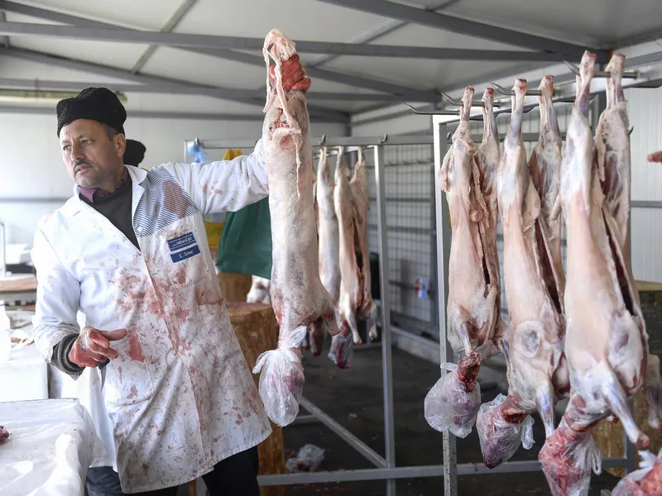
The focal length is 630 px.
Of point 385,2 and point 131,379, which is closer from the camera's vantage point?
point 131,379

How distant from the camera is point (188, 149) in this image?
389 cm

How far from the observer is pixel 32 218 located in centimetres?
982

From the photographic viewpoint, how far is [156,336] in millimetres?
2514

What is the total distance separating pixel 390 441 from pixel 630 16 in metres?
3.59

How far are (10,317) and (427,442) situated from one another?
137 inches

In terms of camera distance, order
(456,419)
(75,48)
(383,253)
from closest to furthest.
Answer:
(456,419) < (383,253) < (75,48)

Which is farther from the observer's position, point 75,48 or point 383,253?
point 75,48

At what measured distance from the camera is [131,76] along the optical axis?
9.11 meters

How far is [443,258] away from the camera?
2.62 meters

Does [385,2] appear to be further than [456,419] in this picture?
Yes

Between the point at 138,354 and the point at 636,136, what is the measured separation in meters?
4.67

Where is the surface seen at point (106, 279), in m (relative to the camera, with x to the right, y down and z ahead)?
(-0.89, 0.13, 2.50)

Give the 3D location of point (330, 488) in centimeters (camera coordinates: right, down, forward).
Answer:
(0, 169, 445)

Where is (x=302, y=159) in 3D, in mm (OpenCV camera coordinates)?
(-104, -321, 2307)

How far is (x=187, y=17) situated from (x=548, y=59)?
352 cm

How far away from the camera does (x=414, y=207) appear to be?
877 cm

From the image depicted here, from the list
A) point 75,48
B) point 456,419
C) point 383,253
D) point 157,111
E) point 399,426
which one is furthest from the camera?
point 157,111

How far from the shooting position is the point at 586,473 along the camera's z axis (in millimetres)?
1727

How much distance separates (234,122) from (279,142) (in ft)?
28.2

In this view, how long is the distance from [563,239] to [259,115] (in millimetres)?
6025

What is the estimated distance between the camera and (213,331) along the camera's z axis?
261cm

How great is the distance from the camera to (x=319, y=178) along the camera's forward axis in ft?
14.9
